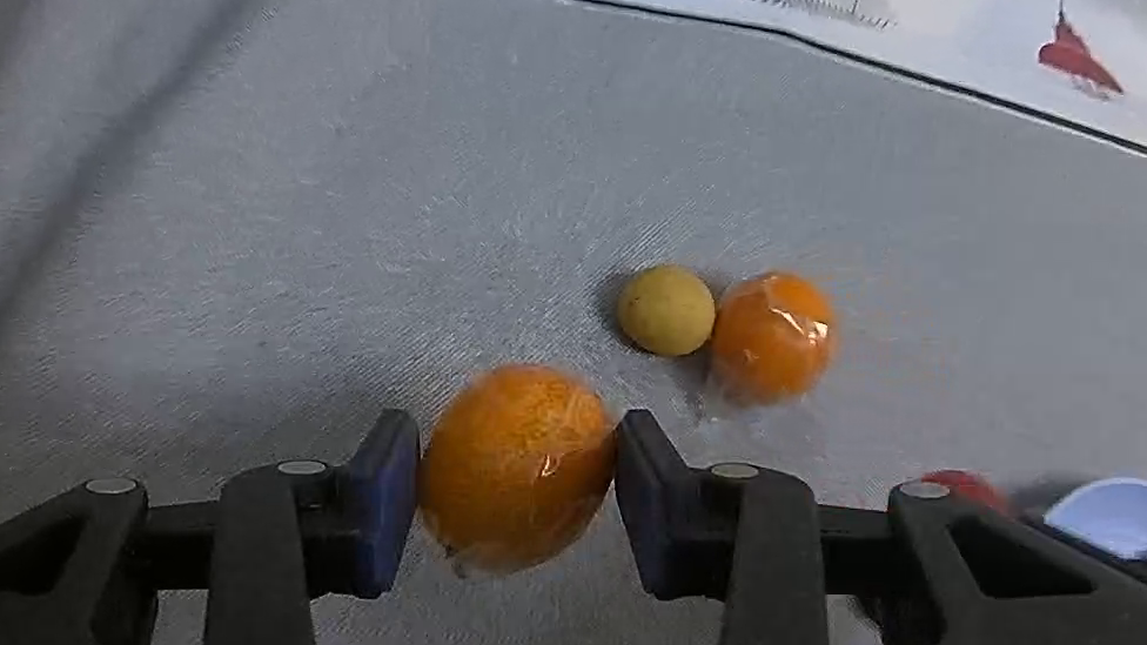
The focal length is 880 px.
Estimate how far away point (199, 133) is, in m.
0.247
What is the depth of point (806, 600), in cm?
7.2
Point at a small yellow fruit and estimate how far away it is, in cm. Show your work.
Position in the image: (664, 310)
Opposite edges: (615, 311), (715, 311)
Size in the image = 715 - 615 = 100 px
Real size ~ 2.9 cm
Depth = focal length * real size / size in the image = 880 * 2.9 / 100 = 25.5 cm
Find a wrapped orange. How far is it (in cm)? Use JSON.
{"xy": [773, 336], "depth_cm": 24.1}
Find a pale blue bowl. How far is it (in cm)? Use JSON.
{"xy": [1132, 522], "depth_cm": 25.7}
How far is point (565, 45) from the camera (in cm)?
32.5
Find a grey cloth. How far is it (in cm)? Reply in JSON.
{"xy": [194, 234], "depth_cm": 23.3}
